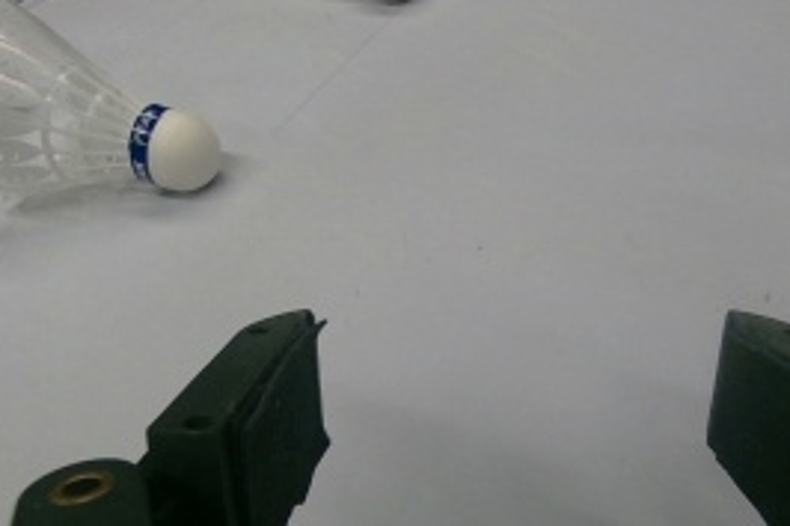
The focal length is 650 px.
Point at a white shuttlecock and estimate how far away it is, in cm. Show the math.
Position in the image: (43, 129)
Edges: (17, 195), (96, 66)
Apparent span = √((96 - 17)² + (195 - 66)²) = 151 px
True span ≈ 5.0 cm
Depth = focal length · true span / apparent span = 650 · 5.0 / 151 = 21.5 cm
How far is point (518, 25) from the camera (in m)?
0.263
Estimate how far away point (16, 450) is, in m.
0.155
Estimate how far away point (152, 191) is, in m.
0.221
